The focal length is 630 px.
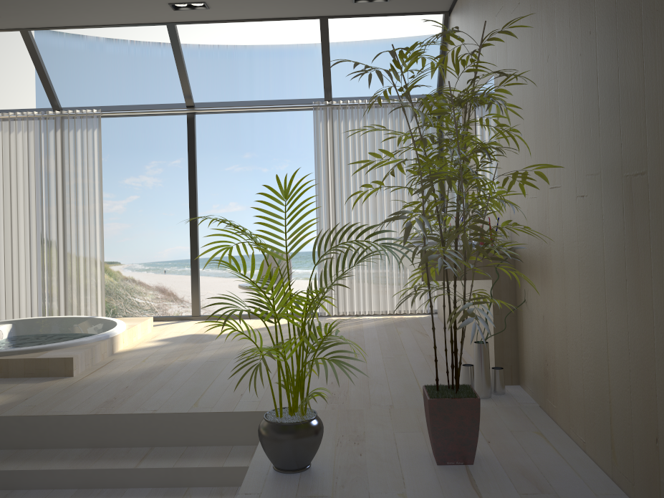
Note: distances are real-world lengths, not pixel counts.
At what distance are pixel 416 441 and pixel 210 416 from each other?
1.11 m

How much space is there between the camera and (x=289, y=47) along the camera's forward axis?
16303 millimetres

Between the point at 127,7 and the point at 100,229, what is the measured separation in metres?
2.21

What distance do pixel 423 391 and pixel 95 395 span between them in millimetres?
2035

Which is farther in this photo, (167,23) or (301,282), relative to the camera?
(301,282)

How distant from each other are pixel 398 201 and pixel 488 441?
355 cm

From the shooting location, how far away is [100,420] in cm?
333

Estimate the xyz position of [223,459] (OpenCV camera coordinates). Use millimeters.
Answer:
(-525, 1011, 3131)

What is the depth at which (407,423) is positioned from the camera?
3.05 metres

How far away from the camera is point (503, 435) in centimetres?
286

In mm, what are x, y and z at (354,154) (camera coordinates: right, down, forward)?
(221, -912, 6065)

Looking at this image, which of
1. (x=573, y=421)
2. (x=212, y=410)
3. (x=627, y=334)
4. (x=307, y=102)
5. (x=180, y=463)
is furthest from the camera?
(x=307, y=102)

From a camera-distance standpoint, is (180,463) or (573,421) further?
(180,463)

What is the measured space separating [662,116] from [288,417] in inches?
66.3

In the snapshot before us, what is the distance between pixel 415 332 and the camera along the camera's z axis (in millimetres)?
5321

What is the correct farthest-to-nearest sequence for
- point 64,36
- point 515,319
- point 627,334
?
1. point 64,36
2. point 515,319
3. point 627,334

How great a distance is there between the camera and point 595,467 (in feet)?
8.14

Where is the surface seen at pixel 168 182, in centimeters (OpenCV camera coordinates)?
(-415, -169, 1599)

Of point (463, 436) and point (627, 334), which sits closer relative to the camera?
point (627, 334)

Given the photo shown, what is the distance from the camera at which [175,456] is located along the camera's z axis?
3.19 metres

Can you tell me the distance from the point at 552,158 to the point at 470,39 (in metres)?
2.09

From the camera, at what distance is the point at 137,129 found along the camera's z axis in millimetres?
15647

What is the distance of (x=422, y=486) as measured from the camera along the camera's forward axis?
2354mm
